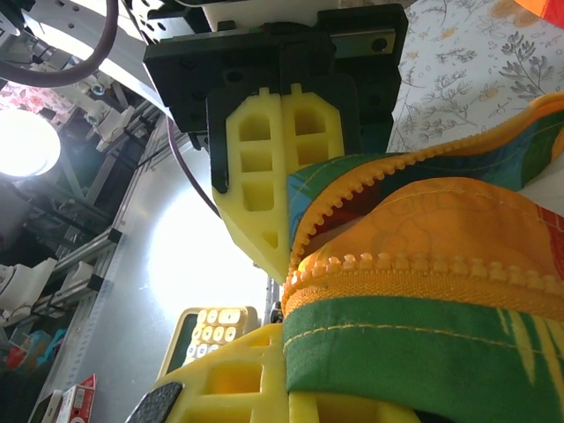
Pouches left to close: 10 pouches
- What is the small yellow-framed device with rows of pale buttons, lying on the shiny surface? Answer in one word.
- Calculator
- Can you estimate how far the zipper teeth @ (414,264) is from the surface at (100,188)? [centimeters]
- 397.1 cm
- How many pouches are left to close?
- There are 10 pouches left to close.
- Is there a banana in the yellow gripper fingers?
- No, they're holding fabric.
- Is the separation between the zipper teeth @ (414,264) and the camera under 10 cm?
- Yes
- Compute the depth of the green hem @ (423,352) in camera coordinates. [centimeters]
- 5.5 cm
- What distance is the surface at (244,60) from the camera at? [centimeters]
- 12.7 cm
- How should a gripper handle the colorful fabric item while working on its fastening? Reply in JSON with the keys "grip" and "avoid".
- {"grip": "hold the fabric edge gently but firmly", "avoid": "pulling hard sideways on the open teeth"}
